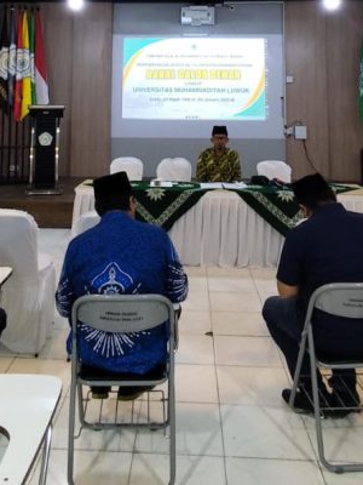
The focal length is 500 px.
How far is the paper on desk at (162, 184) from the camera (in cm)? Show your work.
Edges: (150, 182), (174, 184)
Physical span: about 23.7 cm
Apparent span = sqrt((174 - 150)^2 + (184 - 182)^2) = 24 px
Distance = focal length * physical span / apparent span = 500 * 23.7 / 24 = 493.8 cm
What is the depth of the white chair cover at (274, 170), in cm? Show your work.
Edges: (256, 165), (292, 174)
Physical span: about 40.6 cm
Apparent span = sqrt((292 - 256)^2 + (174 - 165)^2) = 37 px
Distance = focal length * physical span / apparent span = 500 * 40.6 / 37 = 548.6 cm
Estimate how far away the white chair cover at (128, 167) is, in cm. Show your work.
Edges: (109, 168), (143, 168)
Physical span: about 38.8 cm
Apparent span = 143 - 109 = 34 px
Distance = focal length * physical span / apparent span = 500 * 38.8 / 34 = 570.6 cm
